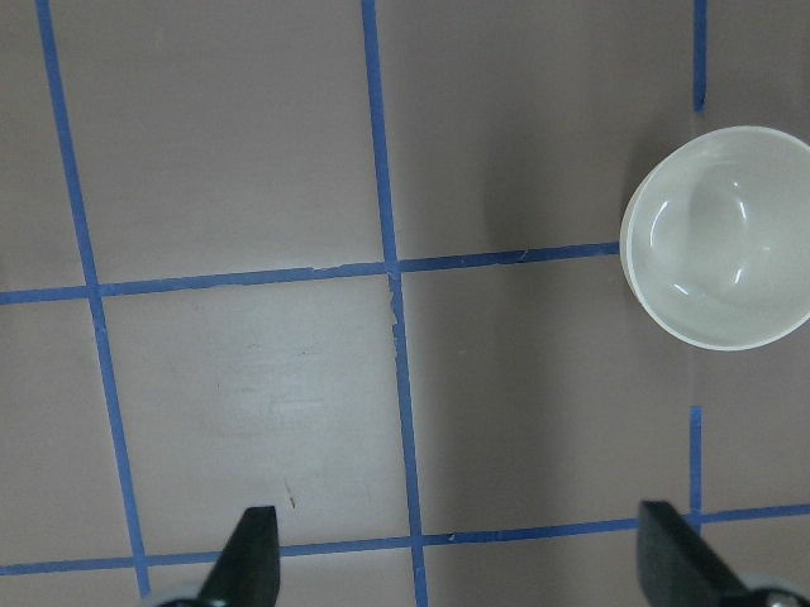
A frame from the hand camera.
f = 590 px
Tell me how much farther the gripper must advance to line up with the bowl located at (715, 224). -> 31.0 centimeters.
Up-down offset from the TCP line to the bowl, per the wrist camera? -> 8.7 centimeters up.
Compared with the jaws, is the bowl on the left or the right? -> Right.
